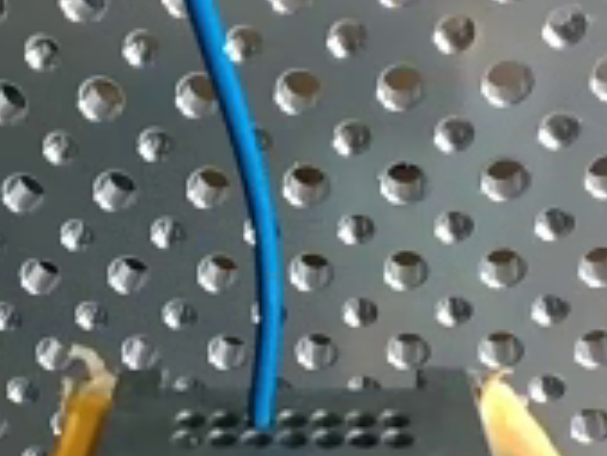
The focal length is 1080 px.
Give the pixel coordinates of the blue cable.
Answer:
(242, 138)

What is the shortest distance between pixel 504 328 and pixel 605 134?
4.7 cm

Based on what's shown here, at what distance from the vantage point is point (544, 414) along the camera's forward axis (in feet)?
0.795

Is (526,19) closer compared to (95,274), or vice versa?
(526,19)

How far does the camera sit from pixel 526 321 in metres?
0.232

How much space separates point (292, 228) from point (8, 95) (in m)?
0.065

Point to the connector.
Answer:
(292, 436)

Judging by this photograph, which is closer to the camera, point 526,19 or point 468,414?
point 468,414

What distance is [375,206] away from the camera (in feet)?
0.732

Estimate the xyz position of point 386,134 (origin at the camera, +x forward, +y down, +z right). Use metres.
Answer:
(0.216, -0.019, 0.016)

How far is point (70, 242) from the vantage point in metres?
0.233

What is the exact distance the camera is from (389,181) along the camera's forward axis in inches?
8.80

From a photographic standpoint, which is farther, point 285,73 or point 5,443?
point 5,443

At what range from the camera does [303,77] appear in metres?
0.215

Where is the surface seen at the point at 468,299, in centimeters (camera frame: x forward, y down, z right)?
(23.1, 1.5, 3.5)

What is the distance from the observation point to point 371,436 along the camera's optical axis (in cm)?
10.7

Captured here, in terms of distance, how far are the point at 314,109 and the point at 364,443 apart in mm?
118

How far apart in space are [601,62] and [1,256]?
0.131m

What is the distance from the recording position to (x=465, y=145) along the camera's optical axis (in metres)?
0.217
